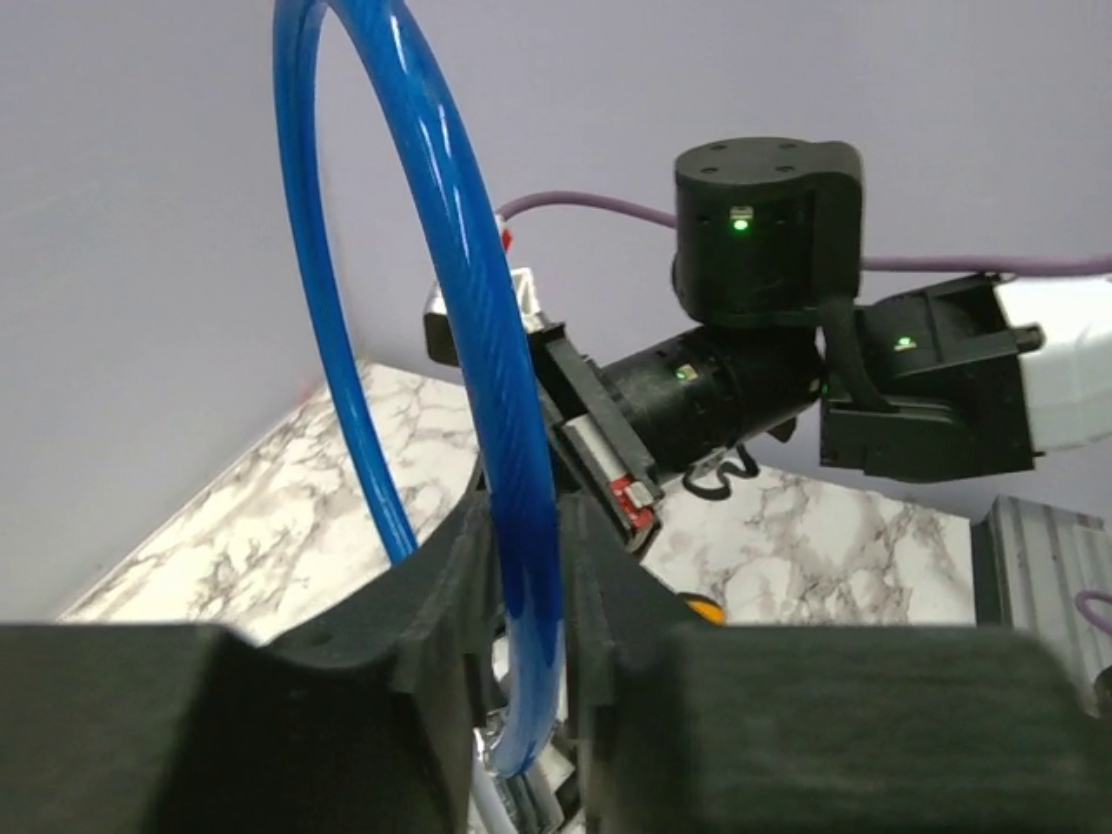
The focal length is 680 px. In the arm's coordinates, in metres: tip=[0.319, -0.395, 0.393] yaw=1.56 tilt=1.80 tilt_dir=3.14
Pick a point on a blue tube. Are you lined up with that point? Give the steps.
Blue tube: at (430, 138)
Where the gripper would land if lowered straight down: (530, 511)
Error right in the picture ~ -0.015 m
Error up in the picture ~ 0.009 m
Picture right, in the arm's axes = (cos(yaw), sin(yaw)) = (cos(1.56), sin(1.56)) = (0.011, 1.000)
Picture up, in the arm's axes = (-sin(yaw), cos(yaw)) = (-1.000, 0.011)
Move = error right * picture right + error up * picture up = -0.015 * (0.011, 1.000) + 0.009 * (-1.000, 0.011) = (-0.009, -0.015) m
Target = tip + move = (0.319, -0.395) + (-0.009, -0.015) = (0.310, -0.410) m
Distance to move = sqrt((-0.009)**2 + (-0.015)**2) = 0.017 m
Lined up (within 0.02 m)? 0.017 < 0.02, so yes
